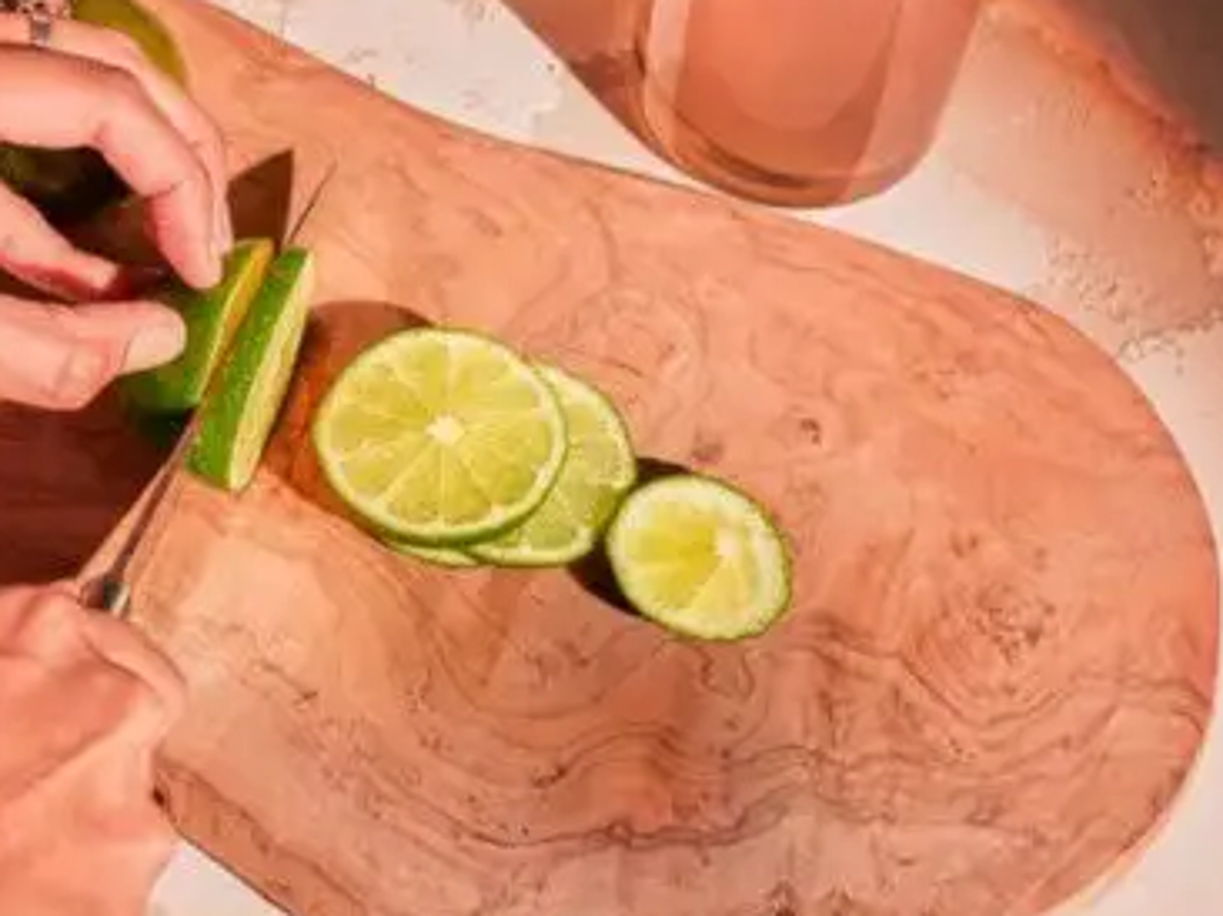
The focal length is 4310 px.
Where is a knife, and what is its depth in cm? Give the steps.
Pixel: (175, 469)
Opposite edges: (98, 610), (335, 165)
Size in the image = √((335 - 98)² + (610 - 165)²) = 504 px
Actual size ≈ 9.2 cm
Depth = focal length · actual size / size in the image = 4310 · 9.2 / 504 = 78.7 cm
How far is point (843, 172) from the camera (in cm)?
90.5
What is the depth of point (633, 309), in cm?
86.1
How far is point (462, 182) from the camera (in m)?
0.876
